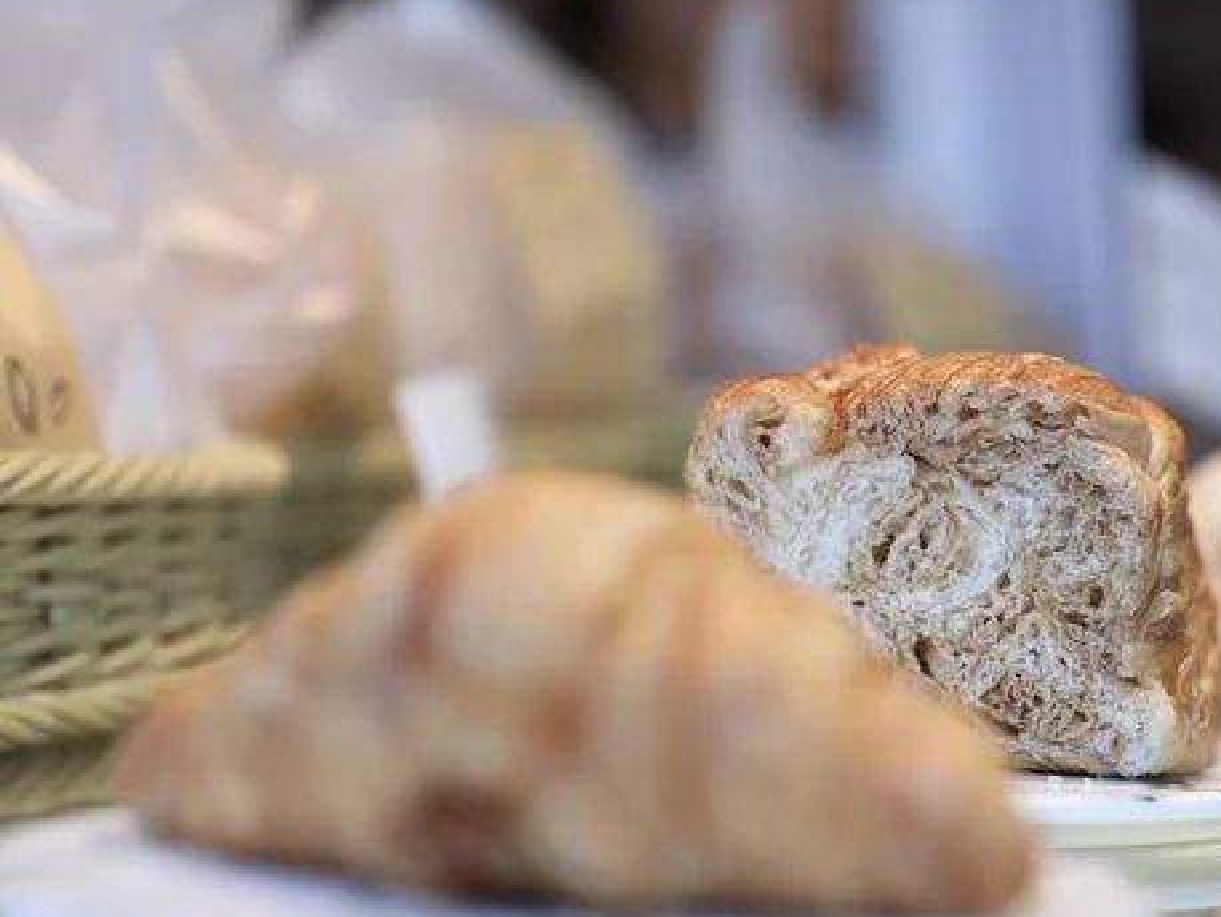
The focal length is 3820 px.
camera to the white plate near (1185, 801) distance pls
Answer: 33.2 inches
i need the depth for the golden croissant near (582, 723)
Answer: 27.1 inches
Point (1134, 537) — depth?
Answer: 33.9 inches
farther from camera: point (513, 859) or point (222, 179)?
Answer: Point (222, 179)
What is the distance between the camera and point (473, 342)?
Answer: 46.7 inches
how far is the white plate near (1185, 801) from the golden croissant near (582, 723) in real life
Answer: 7.9 inches
